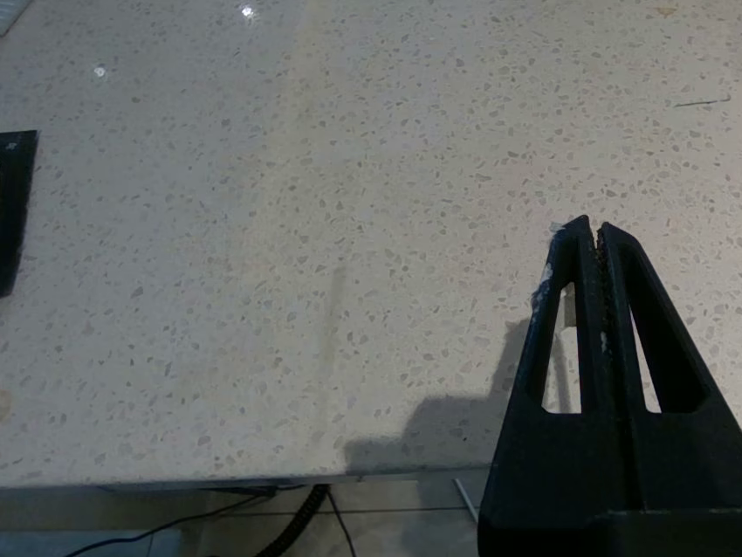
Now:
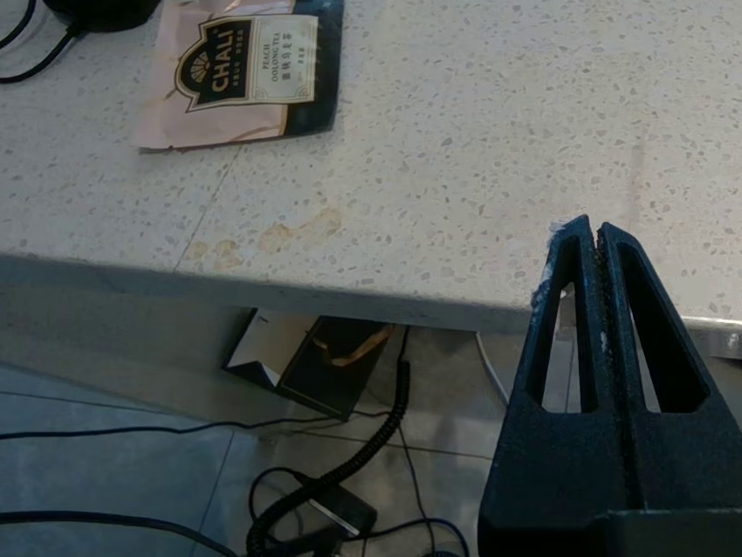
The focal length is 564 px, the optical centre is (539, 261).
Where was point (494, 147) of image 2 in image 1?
[187, 292]
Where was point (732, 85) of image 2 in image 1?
[442, 186]
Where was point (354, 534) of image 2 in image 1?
out of view
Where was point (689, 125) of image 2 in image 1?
[393, 238]
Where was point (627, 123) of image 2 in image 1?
[329, 244]
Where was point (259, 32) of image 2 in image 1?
out of view
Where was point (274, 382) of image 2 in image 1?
hidden
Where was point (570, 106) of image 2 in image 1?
[271, 233]
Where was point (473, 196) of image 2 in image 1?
[160, 353]
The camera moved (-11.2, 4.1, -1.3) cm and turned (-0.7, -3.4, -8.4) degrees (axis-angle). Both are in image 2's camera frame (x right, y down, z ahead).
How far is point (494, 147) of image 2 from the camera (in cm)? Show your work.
Match in image 1: (187, 292)
Lens distortion: small
Corrected for the turn = (187, 292) rotated by (0.7, 3.4, 8.4) degrees = (232, 237)
Disparity in x = 232 − 494 = -262 px
Pixels from centre = 232 − 539 = -307 px
Depth = (focal length × move right − pixels from centre × move ahead) / disparity = (564 × (-11.2) − (-307) × (-1.3)) / (-262) = (-6316.8 − 399.1) / (-262) = -6715.9 / (-262) = 25.6 cm
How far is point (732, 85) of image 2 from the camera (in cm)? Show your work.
Match in image 1: (442, 186)
Lens distortion: small
Corrected for the turn = (442, 186) rotated by (0.7, 3.4, 8.4) degrees = (488, 169)
Disparity in x = 488 − 732 = -244 px
Pixels from centre = 488 − 539 = -51 px
Depth = (focal length × move right − pixels from centre × move ahead) / disparity = (564 × (-11.2) − (-51) × (-1.3)) / (-244) = (-6316.8 − 66.3) / (-244) = -6383.1 / (-244) = 26.2 cm
